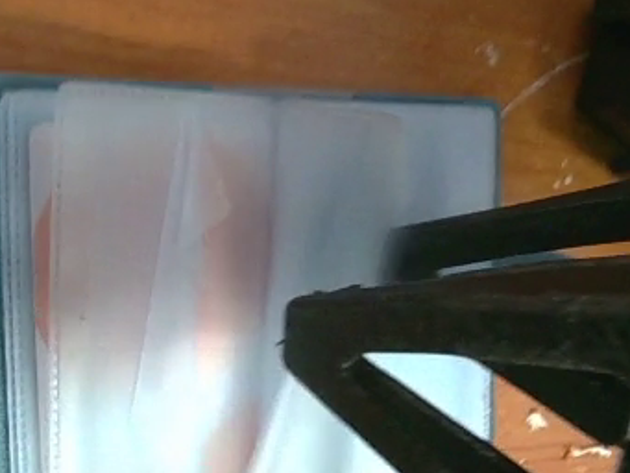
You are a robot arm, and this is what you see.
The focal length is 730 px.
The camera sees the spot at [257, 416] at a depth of 16.4 cm.
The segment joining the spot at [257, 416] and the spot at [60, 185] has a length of 7.2 cm.
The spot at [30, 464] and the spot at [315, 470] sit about 7.3 cm from each other.
